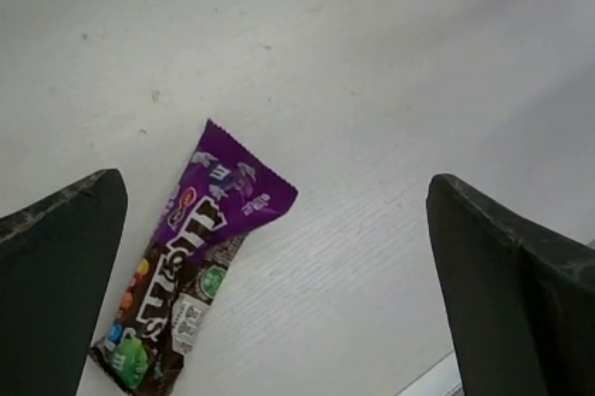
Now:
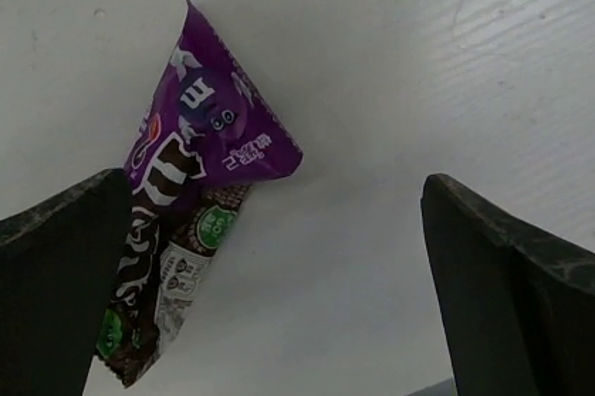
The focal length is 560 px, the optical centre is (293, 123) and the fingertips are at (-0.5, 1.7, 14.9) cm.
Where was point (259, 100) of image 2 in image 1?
[264, 167]
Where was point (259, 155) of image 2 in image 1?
[265, 204]
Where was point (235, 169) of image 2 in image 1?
[250, 214]
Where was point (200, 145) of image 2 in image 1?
[223, 203]
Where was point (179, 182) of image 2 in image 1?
[210, 229]
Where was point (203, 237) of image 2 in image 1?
[206, 288]
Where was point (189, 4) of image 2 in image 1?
[208, 124]
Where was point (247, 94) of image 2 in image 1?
[251, 172]
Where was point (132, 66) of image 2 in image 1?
[163, 166]
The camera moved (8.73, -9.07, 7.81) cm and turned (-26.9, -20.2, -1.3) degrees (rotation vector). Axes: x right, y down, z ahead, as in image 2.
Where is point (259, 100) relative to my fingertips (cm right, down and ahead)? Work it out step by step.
Match in image 1: (264, 167)
Lens distortion: small
With the camera's turn undone = (264, 167) rotated by (26.9, 20.2, 1.3) degrees = (479, -114)
Disparity in x = 479 - 259 = 220 px
Pixels from centre = 479 - 293 = 186 px
Depth = (focal length * move right - pixels from centre * move ahead) / disparity = (560 * 8.73 - 186 * 7.81) / 220 = (4888.8 - 1452.66) / 220 = 3436.14 / 220 = 15.6 cm
Right of the camera = (x - centre x) * depth / focal length = (259 - 293) * 15.6 / 560 = -0.9 cm
Down from the camera = (y - centre y) * depth / focal length = (100 - 123) * 15.6 / 560 = -0.6 cm
Offset = (right, down, depth) - fingertips = (-0.9, -0.6, 15.6) - (-0.5, 1.7, 14.9) = (-0.4, -2.3, 0.7) cm
Would closing now pinch that exact spot? no
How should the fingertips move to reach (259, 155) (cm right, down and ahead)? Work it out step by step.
Match in image 1: (265, 204)
Lens distortion: small
With the camera's turn undone = (265, 204) rotated by (26.9, 20.2, 1.3) degrees = (477, -70)
Disparity in y = -70 - 155 = -225 px
Pixels from centre = -70 - 123 = -193 px
Depth = (focal length * move down - pixels from centre * move ahead) / disparity = (560 * (-9.07) - (-193) * 7.81) / (-225) = (-5079.2 - (-1507.33)) / (-225) = -3571.87 / (-225) = 15.9 cm
Right of the camera = (x - centre x) * depth / focal length = (259 - 293) * 15.9 / 560 = -1.0 cm
Down from the camera = (y - centre y) * depth / focal length = (155 - 123) * 15.9 / 560 = 0.9 cm
Offset = (right, down, depth) - fingertips = (-1.0, 0.9, 15.9) - (-0.5, 1.7, 14.9) = (-0.5, -0.8, 1.0) cm
Would closing now pinch that exact spot? maybe
